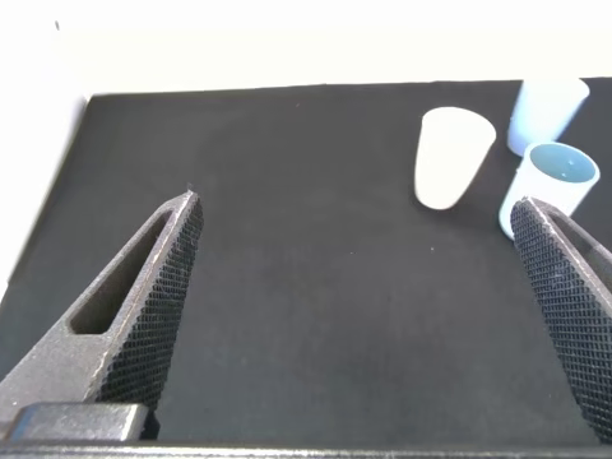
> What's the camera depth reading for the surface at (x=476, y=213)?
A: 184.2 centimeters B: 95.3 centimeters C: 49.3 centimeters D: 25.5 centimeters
C
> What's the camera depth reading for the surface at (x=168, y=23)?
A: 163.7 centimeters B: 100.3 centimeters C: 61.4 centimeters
C
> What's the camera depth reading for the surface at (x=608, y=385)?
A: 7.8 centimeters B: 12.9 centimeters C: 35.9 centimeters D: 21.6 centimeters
A
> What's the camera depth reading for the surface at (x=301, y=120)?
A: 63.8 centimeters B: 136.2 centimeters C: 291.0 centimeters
A
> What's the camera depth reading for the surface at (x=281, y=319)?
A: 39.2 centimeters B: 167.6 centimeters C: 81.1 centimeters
A
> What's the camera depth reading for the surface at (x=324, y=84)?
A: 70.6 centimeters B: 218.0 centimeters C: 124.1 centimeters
A
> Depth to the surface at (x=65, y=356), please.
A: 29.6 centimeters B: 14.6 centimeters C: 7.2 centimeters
C
